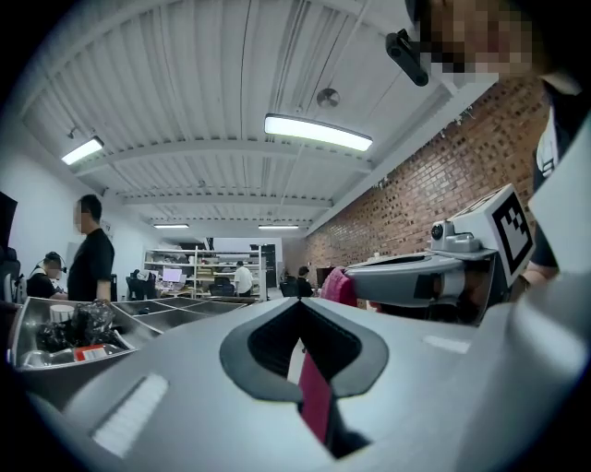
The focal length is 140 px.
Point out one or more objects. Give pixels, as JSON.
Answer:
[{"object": "cloth", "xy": [314, 401]}]

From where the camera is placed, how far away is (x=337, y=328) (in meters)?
0.068

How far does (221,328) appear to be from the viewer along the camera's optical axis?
0.197 feet

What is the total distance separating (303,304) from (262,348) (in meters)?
0.043

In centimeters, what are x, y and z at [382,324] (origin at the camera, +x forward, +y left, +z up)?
(6.1, -4.7, -5.3)

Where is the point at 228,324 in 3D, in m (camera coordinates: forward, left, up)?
(0.065, 0.039, -0.054)

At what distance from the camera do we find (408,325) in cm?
5.4

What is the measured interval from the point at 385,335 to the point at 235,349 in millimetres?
70

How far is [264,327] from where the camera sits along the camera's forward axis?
69 mm

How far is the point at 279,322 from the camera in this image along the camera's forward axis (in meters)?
0.080

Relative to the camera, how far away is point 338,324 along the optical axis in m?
0.068

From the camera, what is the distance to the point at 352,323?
0.221 feet

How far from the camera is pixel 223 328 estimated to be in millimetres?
60

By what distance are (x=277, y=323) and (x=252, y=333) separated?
2.2cm

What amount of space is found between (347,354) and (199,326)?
0.268 feet
